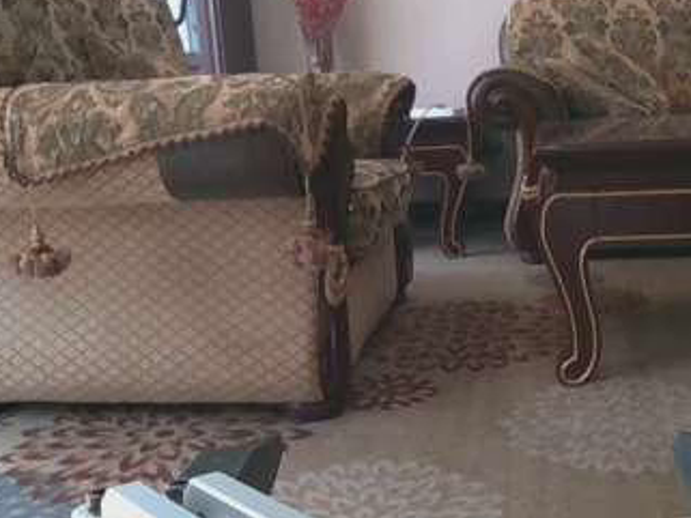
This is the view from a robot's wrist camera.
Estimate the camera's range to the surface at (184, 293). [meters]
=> The camera is 1.651 m from the surface at (184, 293).
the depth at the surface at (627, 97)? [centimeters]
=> The depth is 278.0 cm.
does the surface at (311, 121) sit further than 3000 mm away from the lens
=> No.
